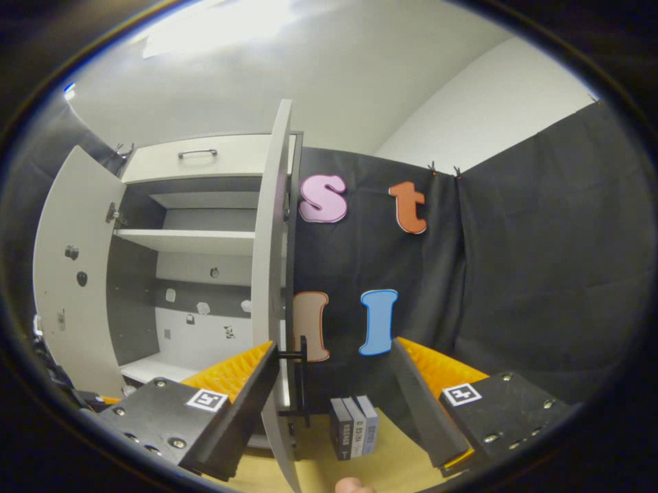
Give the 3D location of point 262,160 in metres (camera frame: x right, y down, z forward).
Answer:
(-0.163, -0.239, 0.480)

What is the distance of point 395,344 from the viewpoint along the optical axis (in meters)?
0.134

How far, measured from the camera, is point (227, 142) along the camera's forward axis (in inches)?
19.02

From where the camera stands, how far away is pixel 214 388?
0.074 m

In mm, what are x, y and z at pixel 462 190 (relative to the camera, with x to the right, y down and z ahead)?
(625, -304, 857)

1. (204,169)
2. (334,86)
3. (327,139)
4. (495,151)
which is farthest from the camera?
(327,139)

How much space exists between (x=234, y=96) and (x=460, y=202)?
1.799 metres

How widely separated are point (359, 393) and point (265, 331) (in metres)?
0.723

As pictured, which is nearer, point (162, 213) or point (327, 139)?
point (162, 213)

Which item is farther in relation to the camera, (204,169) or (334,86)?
(334,86)

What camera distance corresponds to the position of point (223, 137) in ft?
1.599

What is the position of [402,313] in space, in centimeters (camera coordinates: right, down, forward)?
(26.2, 27.2, 71.4)

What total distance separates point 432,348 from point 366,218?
61.3cm

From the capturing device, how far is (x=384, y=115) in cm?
160.9

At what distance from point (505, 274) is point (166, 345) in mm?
1251

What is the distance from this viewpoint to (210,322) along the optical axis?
2.094ft

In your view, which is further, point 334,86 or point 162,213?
point 334,86

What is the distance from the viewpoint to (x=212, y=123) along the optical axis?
4.858 ft

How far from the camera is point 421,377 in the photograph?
8.5 centimetres

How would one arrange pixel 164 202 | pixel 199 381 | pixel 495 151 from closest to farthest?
pixel 199 381 → pixel 164 202 → pixel 495 151

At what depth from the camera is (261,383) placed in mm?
98

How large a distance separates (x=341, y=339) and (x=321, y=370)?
6.01 inches

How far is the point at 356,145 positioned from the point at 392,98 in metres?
0.759
